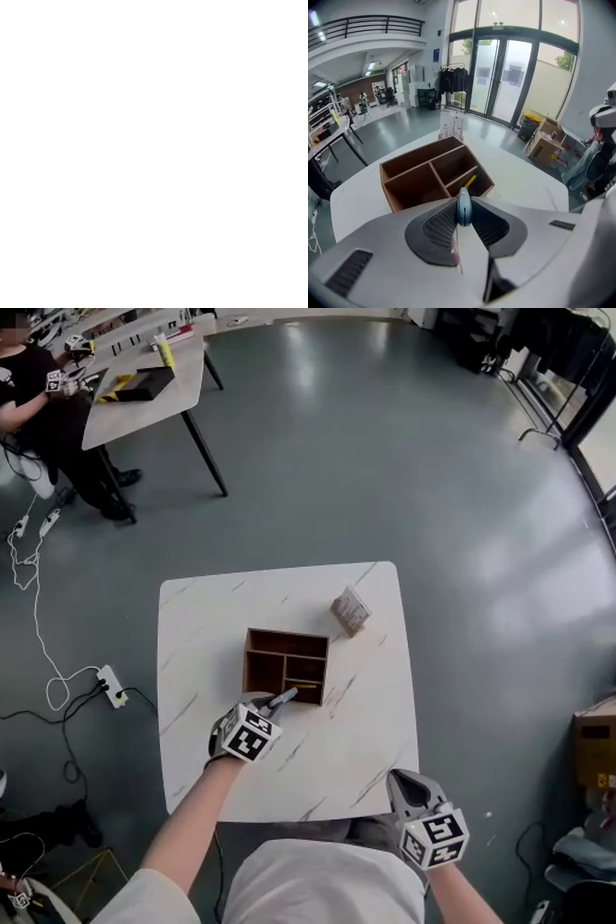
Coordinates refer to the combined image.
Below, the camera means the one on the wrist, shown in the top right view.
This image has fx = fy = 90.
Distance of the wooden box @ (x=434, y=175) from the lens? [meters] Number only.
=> 0.169
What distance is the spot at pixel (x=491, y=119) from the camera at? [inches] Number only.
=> 103.5
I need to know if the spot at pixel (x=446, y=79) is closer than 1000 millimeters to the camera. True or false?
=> false
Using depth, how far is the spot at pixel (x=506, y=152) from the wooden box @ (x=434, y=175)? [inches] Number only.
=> 13.4
